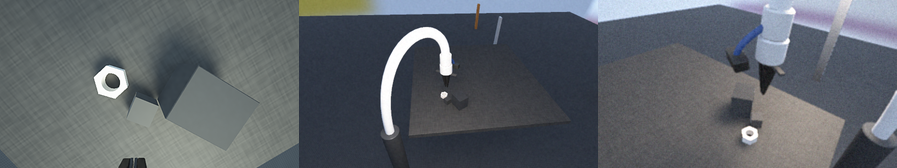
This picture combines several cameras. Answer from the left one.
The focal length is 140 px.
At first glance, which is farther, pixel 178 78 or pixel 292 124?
pixel 292 124

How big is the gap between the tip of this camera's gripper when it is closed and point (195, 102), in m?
0.078

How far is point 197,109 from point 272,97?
0.550ft

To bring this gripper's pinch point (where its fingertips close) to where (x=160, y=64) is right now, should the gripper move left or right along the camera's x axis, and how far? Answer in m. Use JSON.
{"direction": "right", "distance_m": 0.026}

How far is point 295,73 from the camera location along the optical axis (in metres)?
0.222

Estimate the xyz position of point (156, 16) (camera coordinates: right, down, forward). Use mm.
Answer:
(10, -91, 197)

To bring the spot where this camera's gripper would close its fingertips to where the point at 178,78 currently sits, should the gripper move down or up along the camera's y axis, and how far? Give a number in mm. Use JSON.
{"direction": "up", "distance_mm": 59}

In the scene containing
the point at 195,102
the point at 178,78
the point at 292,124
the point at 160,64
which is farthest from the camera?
the point at 292,124

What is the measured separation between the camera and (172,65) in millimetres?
210

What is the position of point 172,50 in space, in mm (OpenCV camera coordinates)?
(34, -47, 206)

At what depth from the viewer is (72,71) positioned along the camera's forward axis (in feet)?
0.666

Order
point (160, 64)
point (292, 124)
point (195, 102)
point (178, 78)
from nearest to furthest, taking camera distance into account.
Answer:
point (195, 102) → point (178, 78) → point (160, 64) → point (292, 124)

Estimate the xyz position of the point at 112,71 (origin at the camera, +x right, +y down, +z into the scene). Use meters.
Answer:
(-0.047, -0.016, 0.186)

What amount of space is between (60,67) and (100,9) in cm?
9.7

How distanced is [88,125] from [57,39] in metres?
0.129

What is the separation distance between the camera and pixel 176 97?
0.478 feet

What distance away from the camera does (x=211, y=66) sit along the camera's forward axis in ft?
0.699

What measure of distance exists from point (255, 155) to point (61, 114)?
316 mm

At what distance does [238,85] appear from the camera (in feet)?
0.722

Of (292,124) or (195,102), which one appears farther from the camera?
(292,124)

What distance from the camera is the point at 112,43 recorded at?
7.86 inches

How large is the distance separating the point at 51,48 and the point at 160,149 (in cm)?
21.7

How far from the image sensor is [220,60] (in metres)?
0.212

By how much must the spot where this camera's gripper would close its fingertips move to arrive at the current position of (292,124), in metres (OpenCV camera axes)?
(0.244, 0.013, 0.138)

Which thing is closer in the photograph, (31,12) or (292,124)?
(31,12)

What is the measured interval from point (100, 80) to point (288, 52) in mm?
276

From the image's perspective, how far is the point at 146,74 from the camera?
21.0 centimetres
